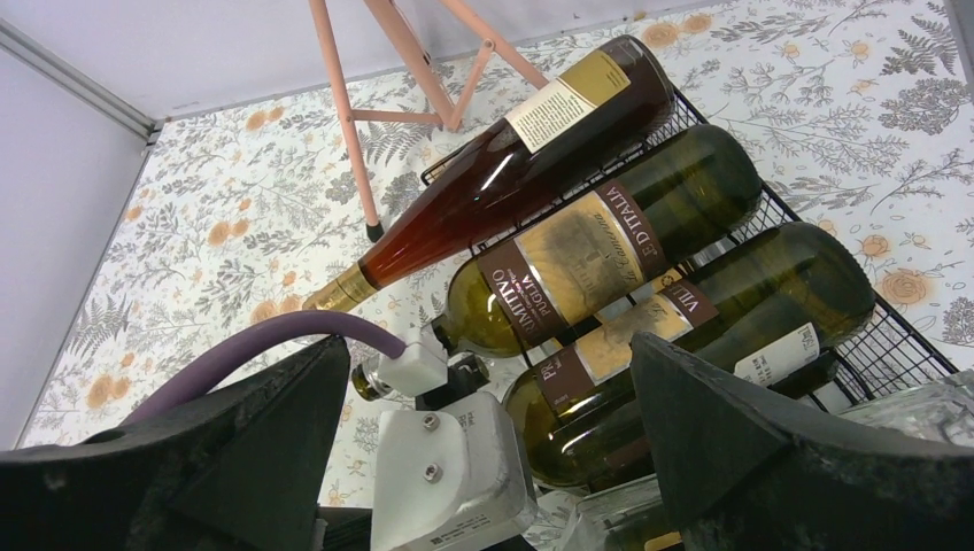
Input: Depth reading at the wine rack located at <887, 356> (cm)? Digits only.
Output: 37.0
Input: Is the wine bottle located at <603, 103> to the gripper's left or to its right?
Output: right
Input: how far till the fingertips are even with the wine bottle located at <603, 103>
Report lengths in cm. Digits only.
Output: 22.4
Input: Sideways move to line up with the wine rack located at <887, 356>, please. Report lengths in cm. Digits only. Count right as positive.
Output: +29.9
